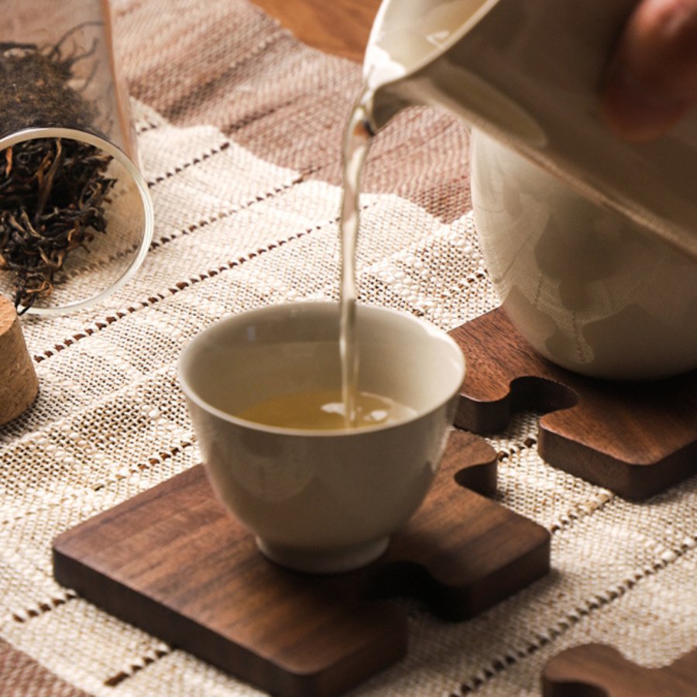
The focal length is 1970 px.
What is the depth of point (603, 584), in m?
0.498
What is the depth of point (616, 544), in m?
0.515
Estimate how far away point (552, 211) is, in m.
0.541
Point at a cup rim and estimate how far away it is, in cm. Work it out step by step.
Position in the image: (309, 430)
Endpoints: (176, 375), (465, 365)
Span in the image = sqrt((465 - 176)^2 + (375 - 365)^2) = 289 px
Real span: about 7.0 cm
Depth = focal length * real span / span in the image = 1970 * 7.0 / 289 = 47.7 cm
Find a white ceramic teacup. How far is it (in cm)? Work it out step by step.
Position in the image: (321, 465)
Endpoints: (204, 331), (413, 509)
Span in the image = sqrt((413 - 204)^2 + (509 - 331)^2) = 275 px
Real span: about 6.6 cm
Depth = focal length * real span / span in the image = 1970 * 6.6 / 275 = 47.3 cm
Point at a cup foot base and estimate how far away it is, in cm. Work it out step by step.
Position in the image: (324, 558)
Endpoints: (264, 555), (382, 554)
Span in the image = sqrt((382 - 264)^2 + (555 - 554)^2) = 118 px
Real span: about 2.9 cm
Depth = focal length * real span / span in the image = 1970 * 2.9 / 118 = 48.4 cm
